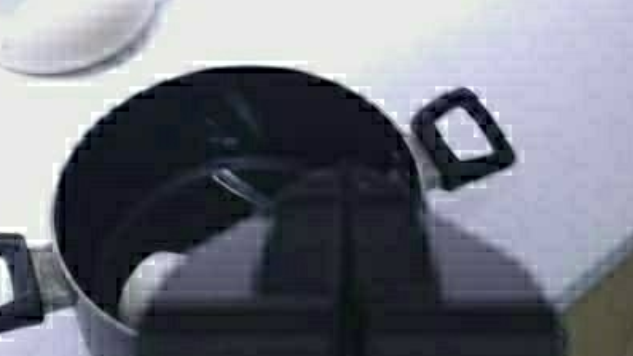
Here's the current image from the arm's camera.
Suppose a camera move to centre the handle is too small. Which side of centre will the handle still be on, right or left?

Right.

Because of the handle, which side of the frame is the safe lane, right or left?

Left.

